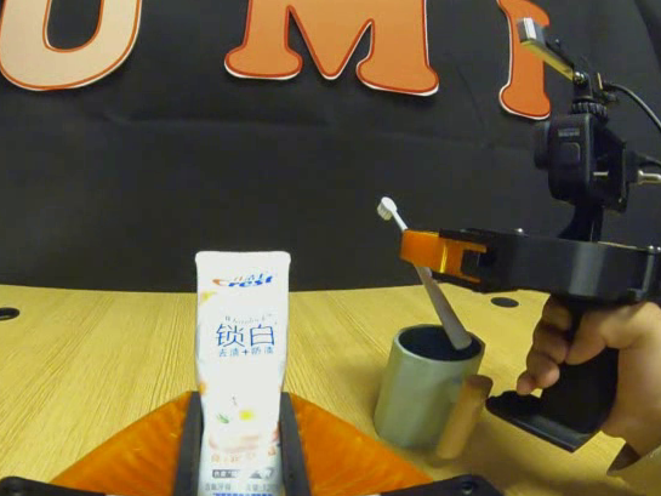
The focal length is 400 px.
<question>Along the viewing direction, how far away is the black cloth near (142, 170)?</question>
<answer>56.7 cm, roughly.</answer>
<question>How far is pixel (485, 114) from where the picture was taken?</question>
<answer>About 71.4 cm from the camera.</answer>
<question>Distance of pixel (329, 244) from the lens?</question>
<answer>It's roughly 70.8 cm from the lens.</answer>
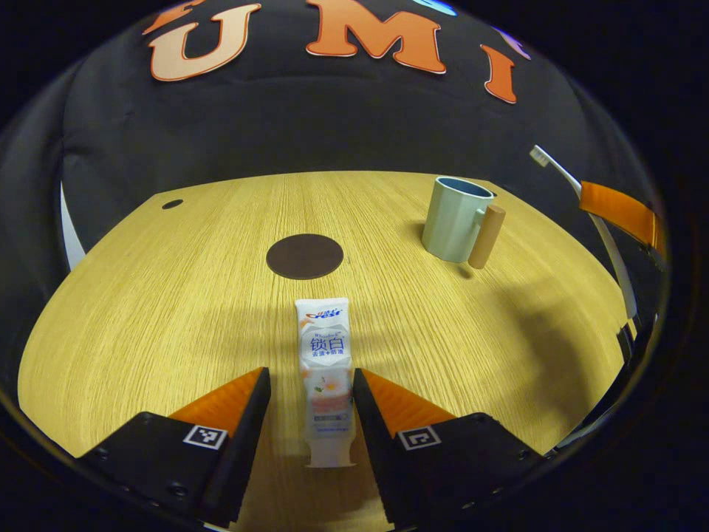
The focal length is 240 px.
<question>Along the viewing direction, how far away is the pale green cup near (455, 218)?</question>
<answer>26.1 cm, roughly.</answer>
<question>How far is pixel (163, 298) from where the picture was taken?</question>
<answer>About 20.2 cm from the camera.</answer>
<question>Distance of pixel (446, 199) from the lens?</question>
<answer>It's roughly 25.6 cm from the lens.</answer>
